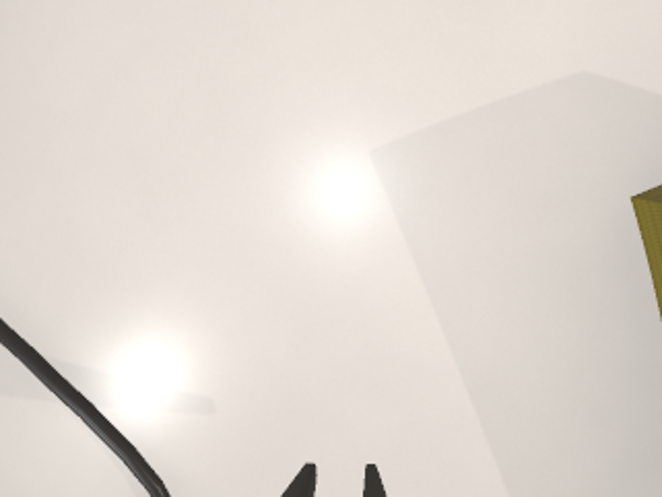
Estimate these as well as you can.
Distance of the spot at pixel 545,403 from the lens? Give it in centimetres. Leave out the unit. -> 10.1
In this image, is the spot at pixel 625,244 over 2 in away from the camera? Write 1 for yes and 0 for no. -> 1
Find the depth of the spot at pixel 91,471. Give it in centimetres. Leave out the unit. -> 11.9
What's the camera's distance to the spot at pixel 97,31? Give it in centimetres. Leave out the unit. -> 9.8
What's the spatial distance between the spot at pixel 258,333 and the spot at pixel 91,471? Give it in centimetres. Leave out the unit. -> 6.9
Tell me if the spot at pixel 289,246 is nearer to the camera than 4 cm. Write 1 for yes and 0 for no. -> 0
